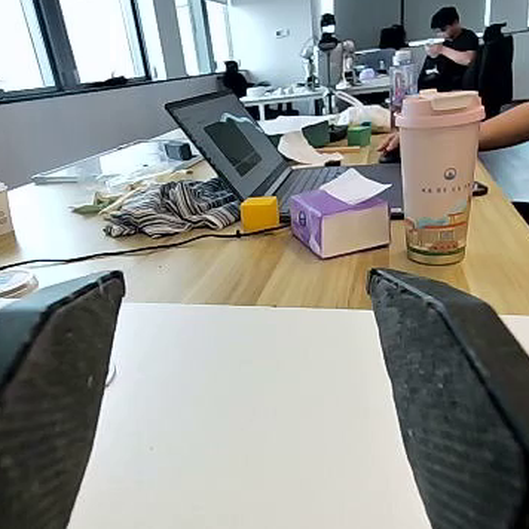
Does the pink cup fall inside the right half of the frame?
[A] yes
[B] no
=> [A]
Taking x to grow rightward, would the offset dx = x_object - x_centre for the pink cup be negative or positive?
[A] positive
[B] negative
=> [A]
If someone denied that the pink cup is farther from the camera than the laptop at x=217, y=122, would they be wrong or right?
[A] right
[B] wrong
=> [A]
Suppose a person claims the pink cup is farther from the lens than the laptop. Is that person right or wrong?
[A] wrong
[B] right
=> [A]
